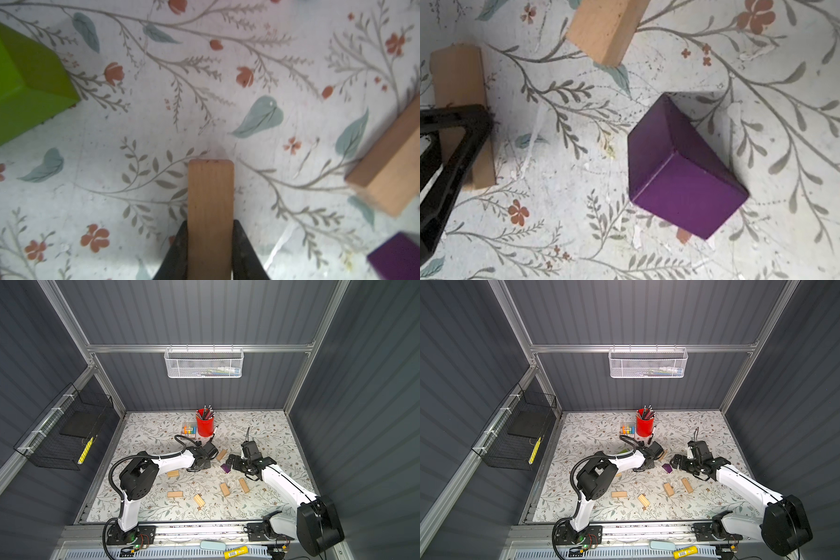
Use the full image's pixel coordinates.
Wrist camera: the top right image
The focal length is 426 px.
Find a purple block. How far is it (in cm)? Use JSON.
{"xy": [686, 170], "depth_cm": 16.4}
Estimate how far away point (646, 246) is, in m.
0.20
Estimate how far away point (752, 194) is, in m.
0.18
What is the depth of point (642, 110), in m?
0.20
